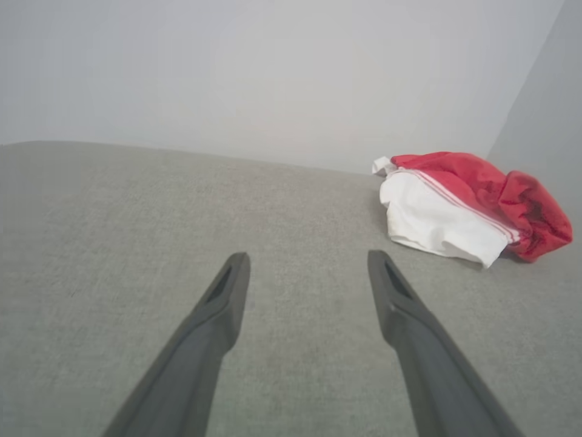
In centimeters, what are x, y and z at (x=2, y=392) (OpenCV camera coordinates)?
(-15.4, 9.3, 16.1)

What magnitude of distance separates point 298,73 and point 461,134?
39.3 cm

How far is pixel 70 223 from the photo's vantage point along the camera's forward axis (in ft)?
0.886

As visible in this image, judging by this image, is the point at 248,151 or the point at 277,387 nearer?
the point at 277,387

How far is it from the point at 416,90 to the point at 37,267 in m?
0.642

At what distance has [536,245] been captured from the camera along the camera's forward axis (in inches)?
10.84

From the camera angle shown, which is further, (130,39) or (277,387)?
(130,39)

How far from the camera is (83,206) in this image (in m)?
0.291

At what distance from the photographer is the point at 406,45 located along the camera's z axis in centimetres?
53.3

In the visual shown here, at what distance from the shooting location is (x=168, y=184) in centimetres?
33.9

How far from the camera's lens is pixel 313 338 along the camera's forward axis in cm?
20.2

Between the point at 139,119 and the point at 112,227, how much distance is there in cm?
39.2

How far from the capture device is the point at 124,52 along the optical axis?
0.514m

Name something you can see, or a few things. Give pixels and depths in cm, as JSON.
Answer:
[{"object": "garment", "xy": [471, 203], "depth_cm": 30.6}]

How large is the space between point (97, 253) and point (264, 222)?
137 millimetres

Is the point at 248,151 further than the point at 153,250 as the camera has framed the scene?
Yes

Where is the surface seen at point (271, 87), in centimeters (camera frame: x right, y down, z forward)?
(-3.7, -25.2, 56.3)

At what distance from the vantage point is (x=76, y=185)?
1.054ft
